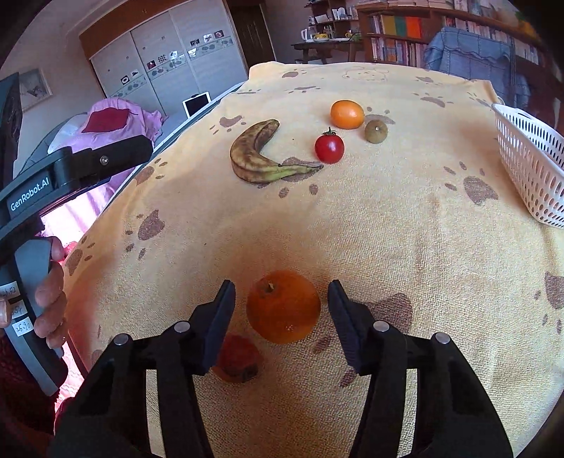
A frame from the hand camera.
The camera is separated from the spot at pixel (276, 259) by 15.2 centimetres.
When the spot at pixel (147, 180) and the spot at pixel (302, 292) are compared by distance to the camera, the closer is the spot at pixel (302, 292).
Looking at the spot at pixel (391, 310) and the spot at pixel (376, 191), the camera sits closer to the spot at pixel (391, 310).
The spot at pixel (334, 191) lies at roughly 18.1 centimetres from the camera.
